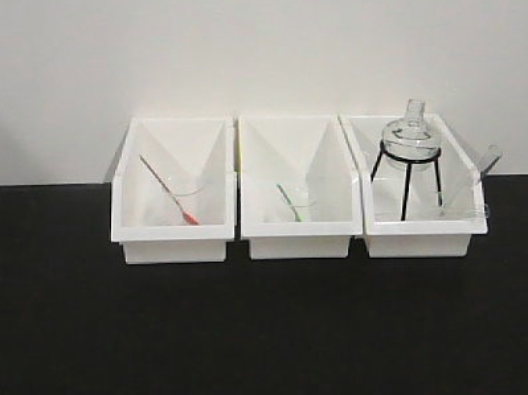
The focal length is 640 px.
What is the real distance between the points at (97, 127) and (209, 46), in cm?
21.7
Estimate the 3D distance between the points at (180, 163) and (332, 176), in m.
0.24
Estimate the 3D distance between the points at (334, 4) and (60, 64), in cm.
41.5
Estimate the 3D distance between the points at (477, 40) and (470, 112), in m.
0.12
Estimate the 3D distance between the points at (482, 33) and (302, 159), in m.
0.33
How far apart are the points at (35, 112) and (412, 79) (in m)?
0.58
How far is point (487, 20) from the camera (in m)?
0.96
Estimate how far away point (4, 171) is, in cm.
103.4
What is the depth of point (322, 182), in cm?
103.1
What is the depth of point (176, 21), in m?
0.94
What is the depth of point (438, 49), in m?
0.97
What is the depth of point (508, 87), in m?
1.01
